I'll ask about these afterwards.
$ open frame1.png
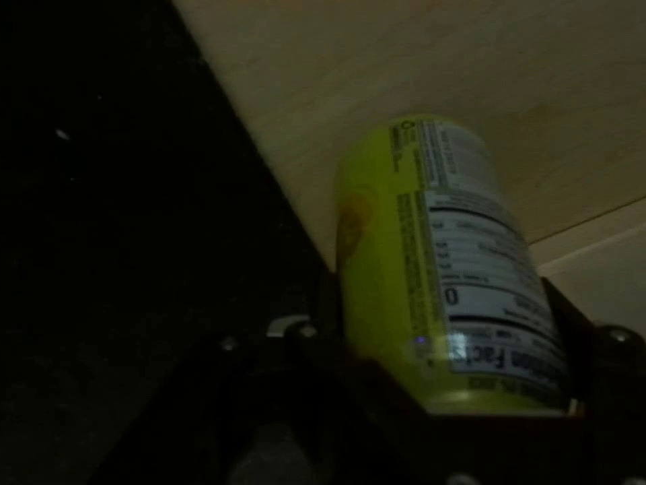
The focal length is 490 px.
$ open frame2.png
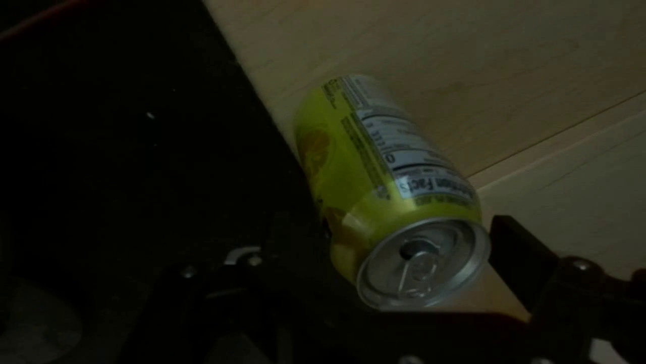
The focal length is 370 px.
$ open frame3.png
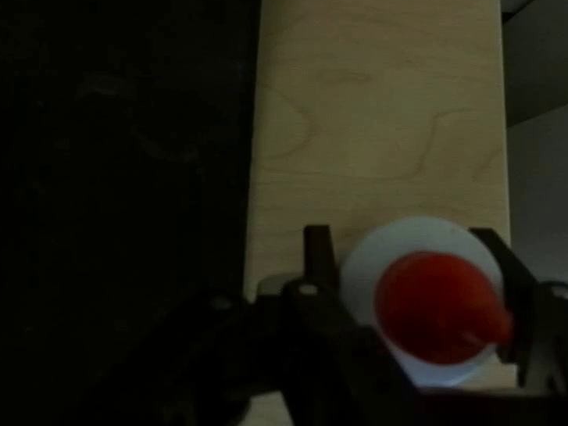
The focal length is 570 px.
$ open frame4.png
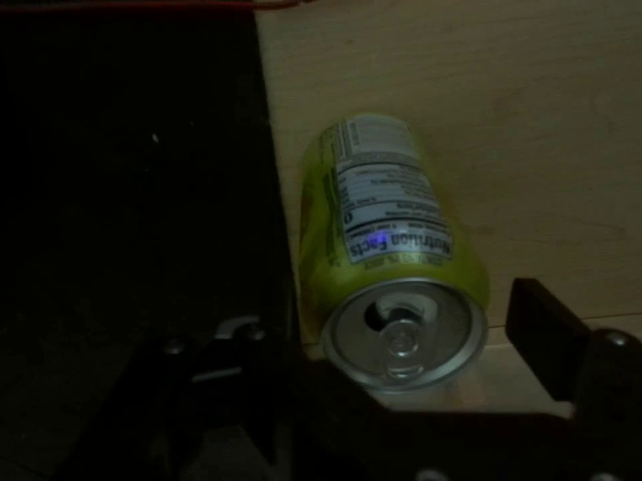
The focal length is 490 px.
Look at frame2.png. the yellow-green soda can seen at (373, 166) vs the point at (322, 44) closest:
The yellow-green soda can seen at (373, 166).
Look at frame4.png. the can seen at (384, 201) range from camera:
17.3 centimetres.
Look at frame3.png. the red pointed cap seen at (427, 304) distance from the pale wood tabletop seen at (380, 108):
13.6 centimetres.
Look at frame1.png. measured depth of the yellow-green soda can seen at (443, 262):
12.6 centimetres.
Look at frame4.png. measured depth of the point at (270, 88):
23.6 centimetres.
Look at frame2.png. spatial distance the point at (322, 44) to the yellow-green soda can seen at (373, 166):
9.6 centimetres.
